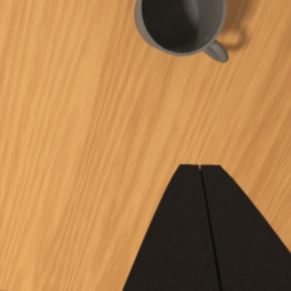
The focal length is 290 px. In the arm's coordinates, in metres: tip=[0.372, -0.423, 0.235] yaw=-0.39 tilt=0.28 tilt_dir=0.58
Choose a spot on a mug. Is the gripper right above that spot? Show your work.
Mug: pixel (183, 26)
Where the gripper would land: (143, 72)
Gap right in the image ≈ 0.051 m
Gap up in the image ≈ 0.059 m
Image right, in the arm's axes = (cos(yaw), sin(yaw)) = (cos(-0.39), sin(-0.39)) = (0.925, -0.380)
Image up, in the arm's axes = (-sin(yaw), cos(yaw)) = (0.380, 0.925)
Move = gap right × image right + gap up × image up = 0.051 × (0.925, -0.380) + 0.059 × (0.380, 0.925) = (0.070, 0.035) m
New position = tip + move = (0.372, -0.423) + (0.070, 0.035) = (0.442, -0.388) m
Distance to move = √(0.070² + 0.035²) = 0.078 m
Lined up (within 0.02 m)? 0.078 ≥ 0.02, so no
